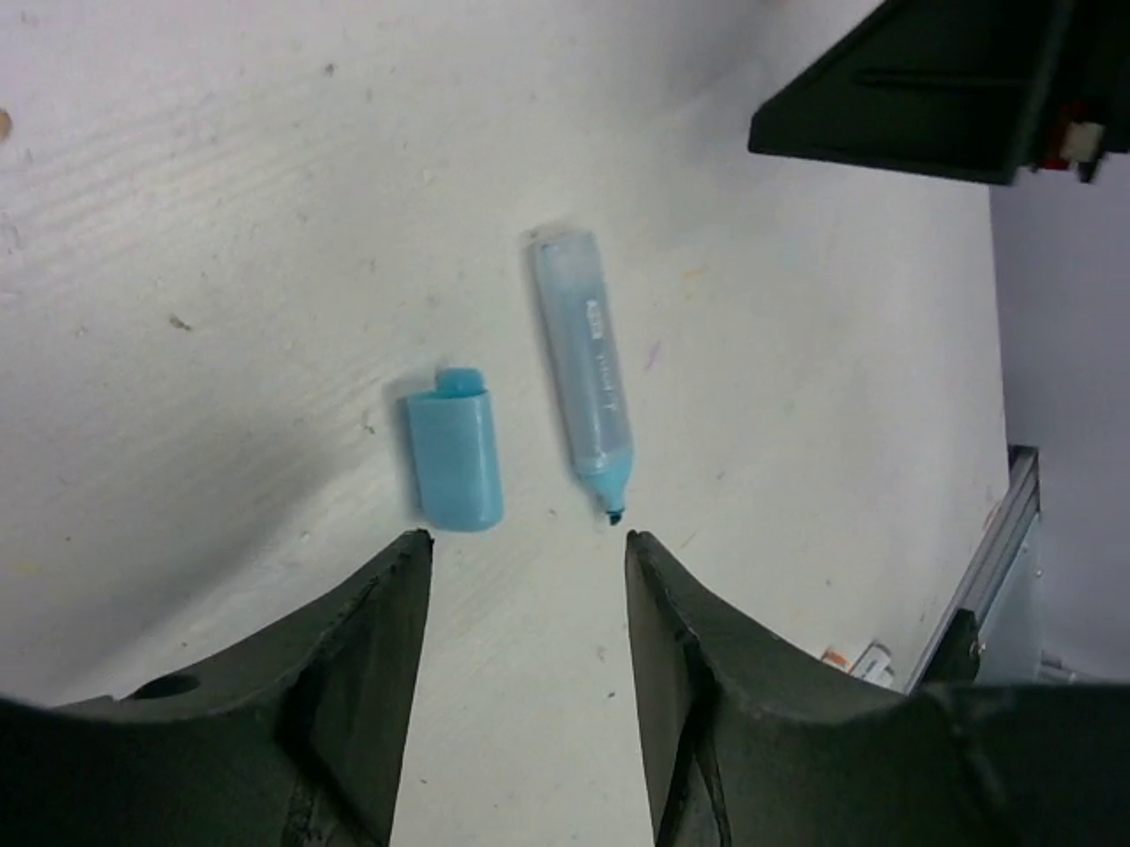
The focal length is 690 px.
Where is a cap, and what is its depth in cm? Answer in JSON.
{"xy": [454, 456], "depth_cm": 18.9}
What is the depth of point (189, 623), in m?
0.161
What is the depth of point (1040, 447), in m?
0.644
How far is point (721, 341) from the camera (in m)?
0.294
